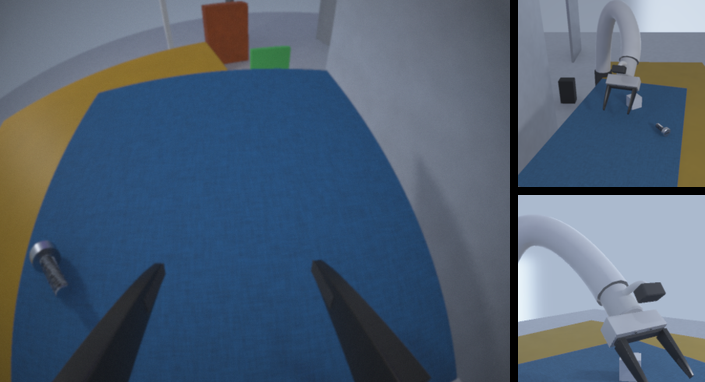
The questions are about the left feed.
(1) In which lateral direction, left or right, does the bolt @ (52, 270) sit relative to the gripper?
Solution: left
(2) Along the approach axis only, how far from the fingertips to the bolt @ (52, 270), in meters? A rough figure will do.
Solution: 0.02 meters
